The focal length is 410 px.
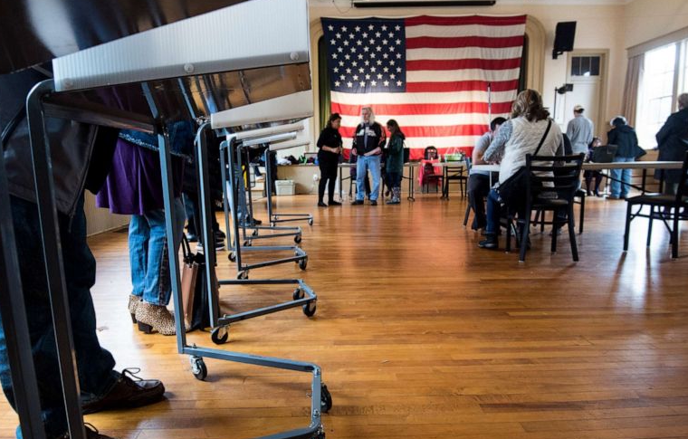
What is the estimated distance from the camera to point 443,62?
26.0 feet

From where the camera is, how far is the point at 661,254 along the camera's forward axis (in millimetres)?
2822

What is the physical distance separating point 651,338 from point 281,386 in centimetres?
136

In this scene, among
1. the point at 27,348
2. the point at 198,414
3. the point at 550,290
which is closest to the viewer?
the point at 27,348

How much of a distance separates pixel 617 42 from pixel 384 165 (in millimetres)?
5792

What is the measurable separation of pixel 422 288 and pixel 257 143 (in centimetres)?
178

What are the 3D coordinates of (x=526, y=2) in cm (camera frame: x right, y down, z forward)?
(363, -433, 804)

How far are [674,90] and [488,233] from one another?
6573mm

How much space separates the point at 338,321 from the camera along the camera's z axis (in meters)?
1.70

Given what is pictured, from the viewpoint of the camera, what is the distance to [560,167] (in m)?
2.53

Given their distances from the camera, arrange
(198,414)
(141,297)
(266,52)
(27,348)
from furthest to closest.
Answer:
(141,297) → (198,414) → (266,52) → (27,348)

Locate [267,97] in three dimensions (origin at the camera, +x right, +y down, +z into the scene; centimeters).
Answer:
(-21, -34, 111)

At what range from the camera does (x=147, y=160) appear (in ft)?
4.77

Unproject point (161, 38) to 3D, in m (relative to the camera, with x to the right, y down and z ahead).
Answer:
(-0.31, -0.31, 0.68)

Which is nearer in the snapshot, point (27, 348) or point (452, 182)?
point (27, 348)

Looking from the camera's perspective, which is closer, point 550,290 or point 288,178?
point 550,290

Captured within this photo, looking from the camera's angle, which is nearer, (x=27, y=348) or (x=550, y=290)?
(x=27, y=348)

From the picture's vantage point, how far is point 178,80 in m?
0.78

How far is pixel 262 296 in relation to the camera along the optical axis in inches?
80.1

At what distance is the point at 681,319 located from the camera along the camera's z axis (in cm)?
173

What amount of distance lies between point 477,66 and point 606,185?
3.22 metres

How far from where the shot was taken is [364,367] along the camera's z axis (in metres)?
1.34

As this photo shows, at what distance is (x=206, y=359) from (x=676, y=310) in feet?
6.42
